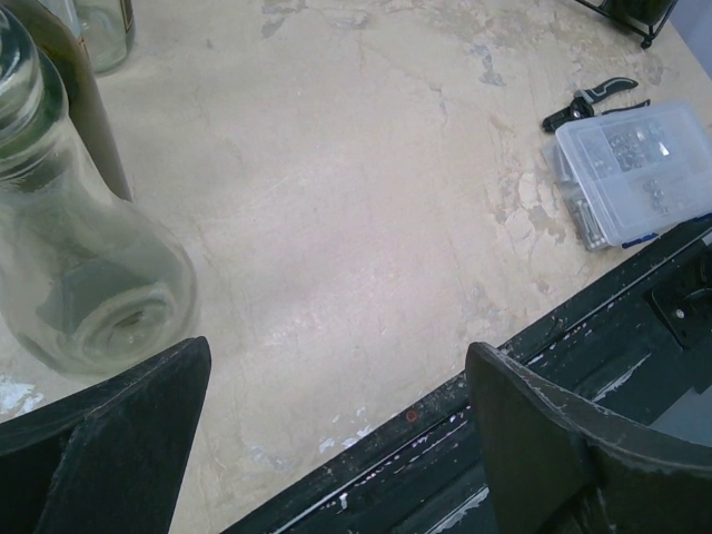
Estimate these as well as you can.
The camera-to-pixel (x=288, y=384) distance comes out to 37.3 centimetres.
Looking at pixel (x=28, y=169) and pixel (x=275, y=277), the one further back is pixel (x=275, y=277).
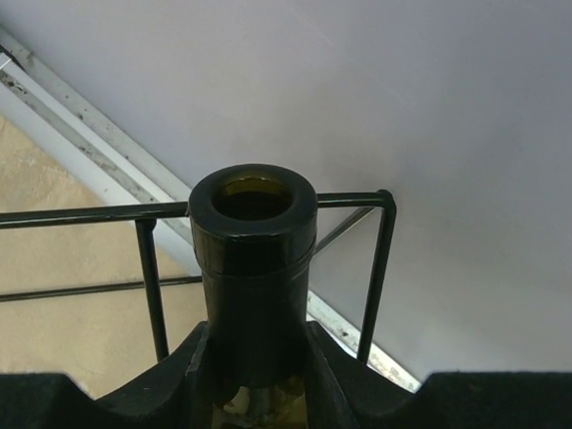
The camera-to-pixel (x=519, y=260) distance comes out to 13.2 centimetres.
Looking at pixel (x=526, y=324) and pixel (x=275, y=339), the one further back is pixel (x=526, y=324).
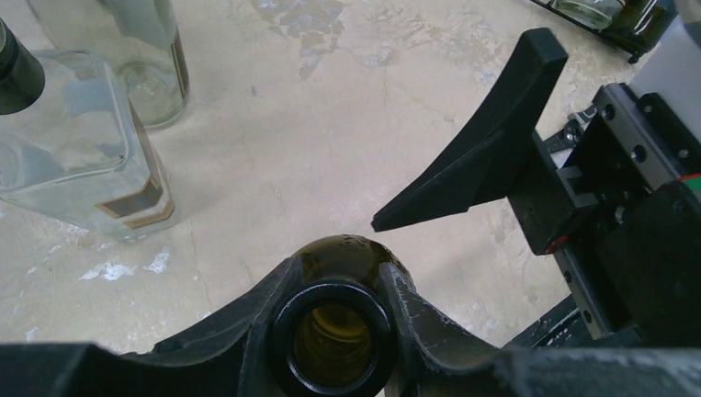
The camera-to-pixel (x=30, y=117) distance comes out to 15.8 centimetres.
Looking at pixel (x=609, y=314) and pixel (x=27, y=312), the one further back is pixel (x=27, y=312).
